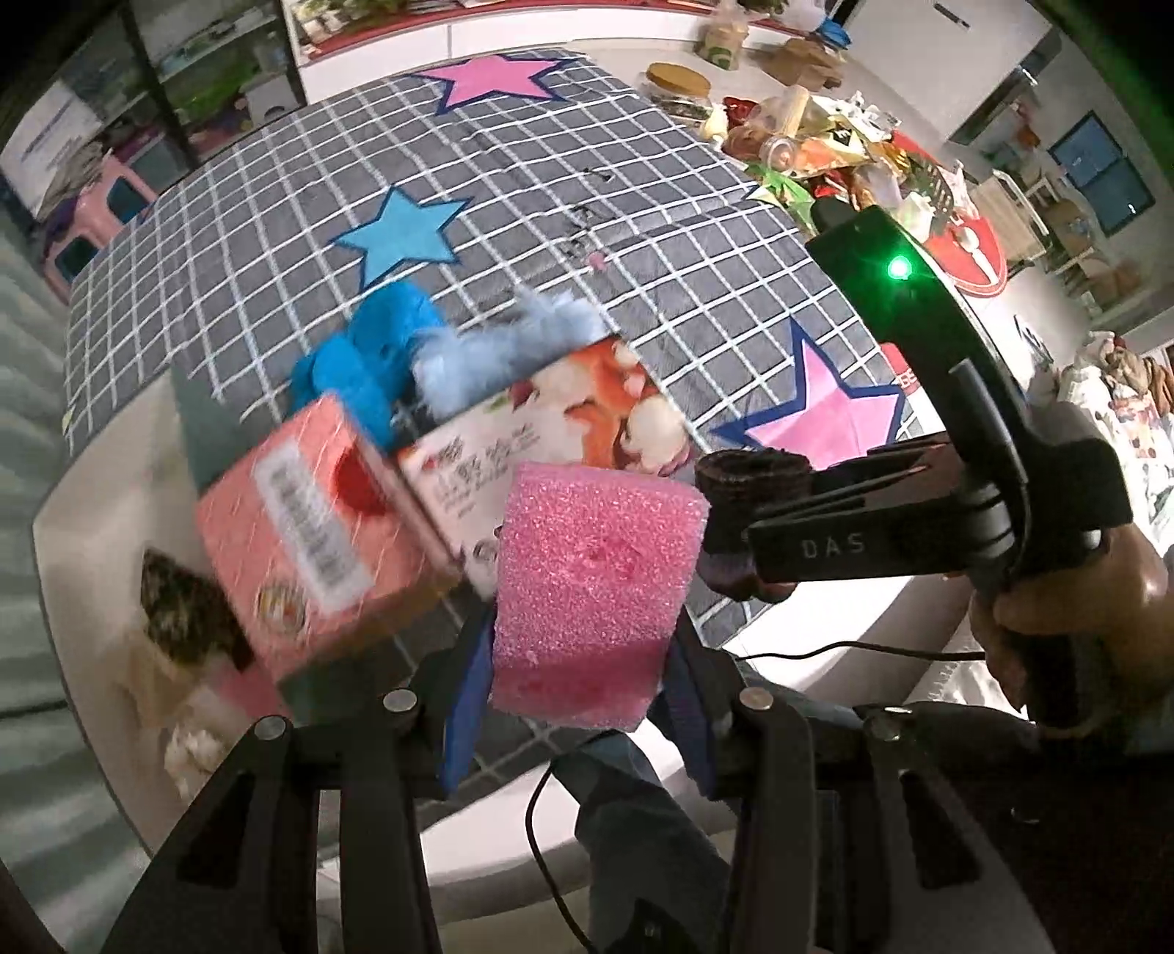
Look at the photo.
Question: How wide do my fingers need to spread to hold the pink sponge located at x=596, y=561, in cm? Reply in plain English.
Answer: The physical width of the pink sponge located at x=596, y=561 comes out to 3.7 centimeters.

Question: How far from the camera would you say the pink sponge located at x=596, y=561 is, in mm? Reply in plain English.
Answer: Measured from the camera, the pink sponge located at x=596, y=561 is 85 millimeters away.

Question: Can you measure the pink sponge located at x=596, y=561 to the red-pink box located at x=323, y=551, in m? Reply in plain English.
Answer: The segment joining the pink sponge located at x=596, y=561 and the red-pink box located at x=323, y=551 has a length of 0.092 meters.

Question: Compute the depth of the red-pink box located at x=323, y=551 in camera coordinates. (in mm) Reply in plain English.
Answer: Measured from the camera, the red-pink box located at x=323, y=551 is 125 millimeters away.

